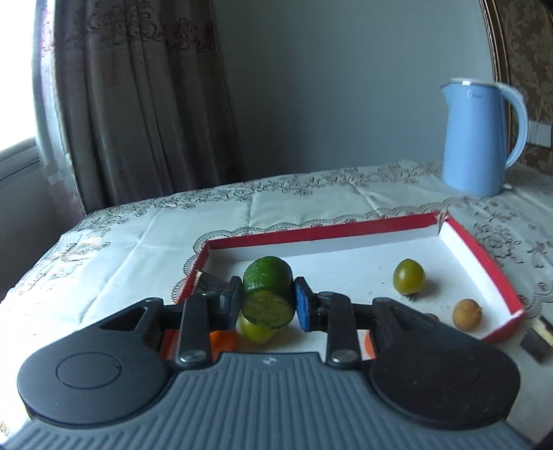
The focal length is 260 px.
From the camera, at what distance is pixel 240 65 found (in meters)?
1.089

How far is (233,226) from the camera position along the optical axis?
0.416 metres

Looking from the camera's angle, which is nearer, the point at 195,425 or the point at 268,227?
the point at 195,425

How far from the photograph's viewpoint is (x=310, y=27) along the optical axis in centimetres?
90.5

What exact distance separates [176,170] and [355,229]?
0.803 metres

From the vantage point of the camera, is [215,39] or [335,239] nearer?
[335,239]

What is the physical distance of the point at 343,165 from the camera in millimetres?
1153

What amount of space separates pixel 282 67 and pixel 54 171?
3.319 ft

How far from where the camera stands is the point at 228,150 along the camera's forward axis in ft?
4.232

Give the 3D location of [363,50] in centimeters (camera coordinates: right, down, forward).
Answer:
(40.7, -72.6, 87.9)

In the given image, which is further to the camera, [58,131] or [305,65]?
[305,65]

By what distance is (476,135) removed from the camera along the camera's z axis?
0.353 m

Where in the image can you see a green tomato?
[256,329]

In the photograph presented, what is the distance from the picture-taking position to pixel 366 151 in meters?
1.086

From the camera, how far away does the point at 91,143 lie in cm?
61.0

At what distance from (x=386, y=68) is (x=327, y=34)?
29.9 centimetres

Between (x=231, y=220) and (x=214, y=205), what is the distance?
0.293 ft

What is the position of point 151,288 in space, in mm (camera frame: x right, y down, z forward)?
(-148, 88, 295)
